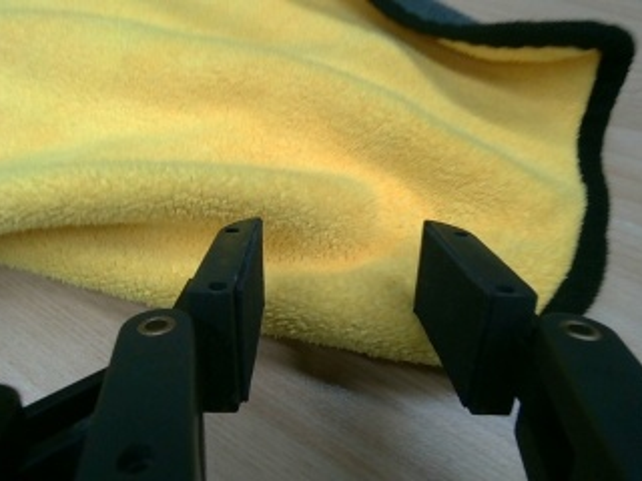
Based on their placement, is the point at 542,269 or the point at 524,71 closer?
the point at 542,269

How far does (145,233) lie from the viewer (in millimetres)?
123

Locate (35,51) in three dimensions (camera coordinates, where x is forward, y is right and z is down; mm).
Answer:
(171, -116, -77)

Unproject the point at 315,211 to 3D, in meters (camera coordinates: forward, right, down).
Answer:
(0.125, -0.002, -0.008)

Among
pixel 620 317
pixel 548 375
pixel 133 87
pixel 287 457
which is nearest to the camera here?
pixel 548 375

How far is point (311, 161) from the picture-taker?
0.145 metres

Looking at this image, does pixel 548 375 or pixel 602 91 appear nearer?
pixel 548 375

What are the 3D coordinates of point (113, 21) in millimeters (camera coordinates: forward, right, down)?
(178, -87, -92)

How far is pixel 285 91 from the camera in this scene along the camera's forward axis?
0.158m

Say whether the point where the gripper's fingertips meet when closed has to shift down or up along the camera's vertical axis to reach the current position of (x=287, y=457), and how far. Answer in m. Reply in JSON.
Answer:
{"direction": "down", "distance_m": 0.050}

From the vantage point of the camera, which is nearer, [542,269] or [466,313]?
[466,313]

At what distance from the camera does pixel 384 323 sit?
0.348 ft

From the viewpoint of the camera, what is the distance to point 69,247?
12.4 centimetres

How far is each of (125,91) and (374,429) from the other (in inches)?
5.84

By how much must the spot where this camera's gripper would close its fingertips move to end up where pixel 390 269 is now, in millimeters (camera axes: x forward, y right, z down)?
(8, 14, 2)

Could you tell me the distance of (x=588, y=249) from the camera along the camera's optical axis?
136 millimetres

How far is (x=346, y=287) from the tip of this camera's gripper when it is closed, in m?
0.006

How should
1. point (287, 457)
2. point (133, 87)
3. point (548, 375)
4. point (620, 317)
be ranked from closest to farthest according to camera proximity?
1. point (548, 375)
2. point (287, 457)
3. point (620, 317)
4. point (133, 87)

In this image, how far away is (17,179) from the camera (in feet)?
0.380

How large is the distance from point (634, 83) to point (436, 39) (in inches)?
3.42

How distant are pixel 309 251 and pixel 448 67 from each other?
11.2cm

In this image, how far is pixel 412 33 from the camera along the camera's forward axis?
194 mm

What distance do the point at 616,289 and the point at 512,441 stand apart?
60 mm

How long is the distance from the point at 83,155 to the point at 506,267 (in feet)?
0.410

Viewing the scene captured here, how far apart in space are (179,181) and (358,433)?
0.084m

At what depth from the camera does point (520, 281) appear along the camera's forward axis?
0.076 meters

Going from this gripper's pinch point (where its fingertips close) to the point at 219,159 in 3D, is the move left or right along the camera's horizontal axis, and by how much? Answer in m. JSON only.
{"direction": "left", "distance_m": 0.039}
